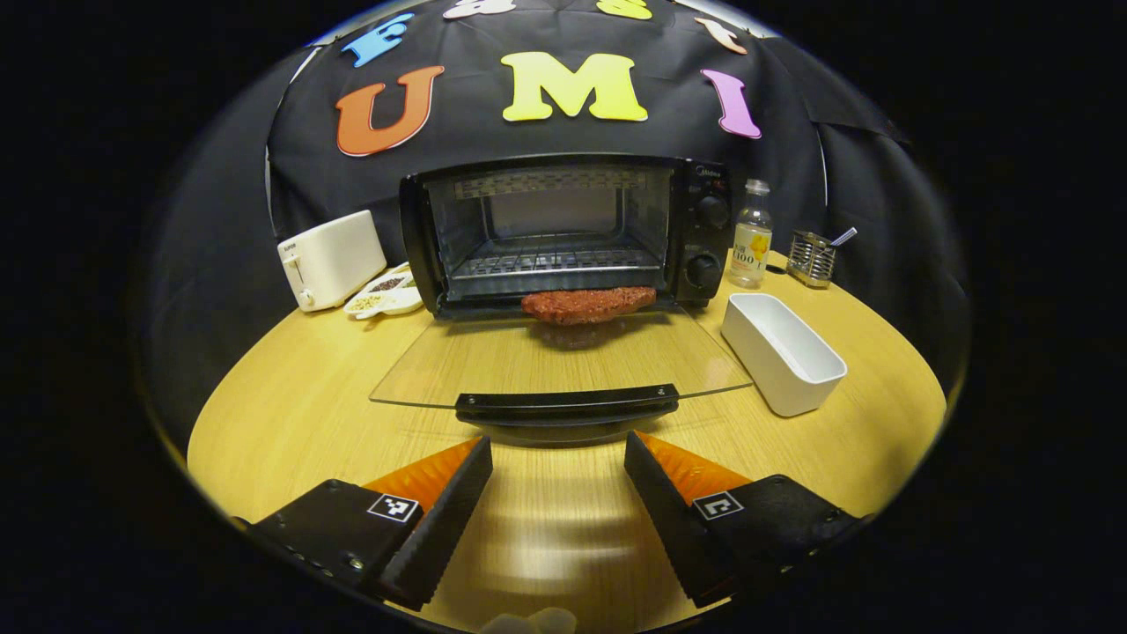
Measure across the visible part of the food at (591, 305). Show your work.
Real span ~ 12.6 cm
Edges: (523, 309), (652, 303)
Span in pixels = sqrt((652 - 523)**2 + (309 - 303)**2) = 129 px
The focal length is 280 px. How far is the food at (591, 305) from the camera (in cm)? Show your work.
Depth = focal length * real span / span in pixels = 280 * 12.6 / 129 = 27.3 cm
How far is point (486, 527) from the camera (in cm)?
11.3
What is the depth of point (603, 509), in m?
0.12
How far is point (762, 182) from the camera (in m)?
0.27
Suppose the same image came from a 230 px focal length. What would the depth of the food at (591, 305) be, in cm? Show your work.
Depth = focal length * real span / span in pixels = 230 * 12.6 / 129 = 22.5 cm
